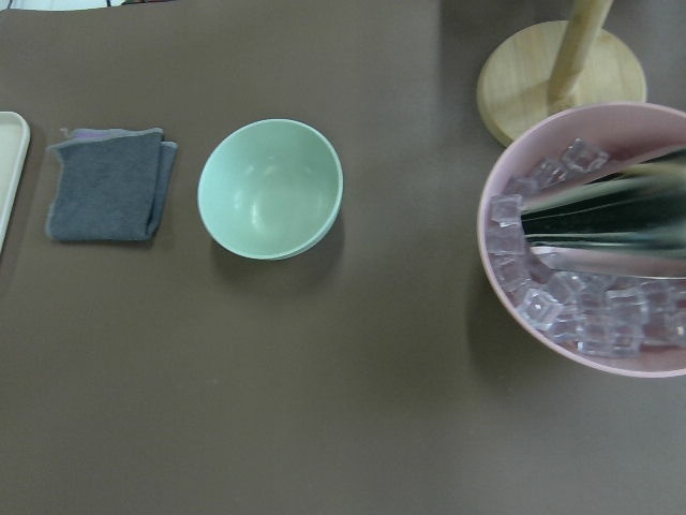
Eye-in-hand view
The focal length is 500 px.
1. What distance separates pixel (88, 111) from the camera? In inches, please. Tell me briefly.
23.0 inches from the camera.
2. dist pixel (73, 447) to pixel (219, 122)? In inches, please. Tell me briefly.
Just about 14.2 inches.
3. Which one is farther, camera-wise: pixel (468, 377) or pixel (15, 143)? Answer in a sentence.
That would be pixel (15, 143).
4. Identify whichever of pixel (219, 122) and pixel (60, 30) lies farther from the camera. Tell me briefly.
Pixel (60, 30).
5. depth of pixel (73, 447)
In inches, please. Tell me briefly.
Looks like 19.0 inches.
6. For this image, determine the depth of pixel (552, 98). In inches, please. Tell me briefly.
Looks like 18.1 inches.
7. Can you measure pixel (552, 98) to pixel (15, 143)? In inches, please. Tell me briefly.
Somewhere around 23.8 inches.
